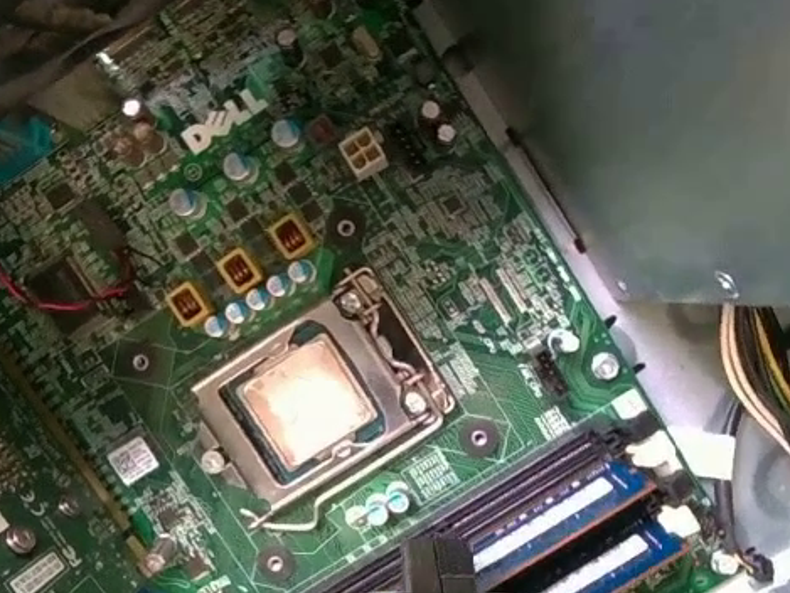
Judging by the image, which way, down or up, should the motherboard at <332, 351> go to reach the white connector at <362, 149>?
up
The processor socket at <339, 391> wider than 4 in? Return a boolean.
false
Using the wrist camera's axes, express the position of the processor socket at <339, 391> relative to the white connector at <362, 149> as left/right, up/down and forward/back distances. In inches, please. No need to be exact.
0 to the left, 3 down, 1 forward
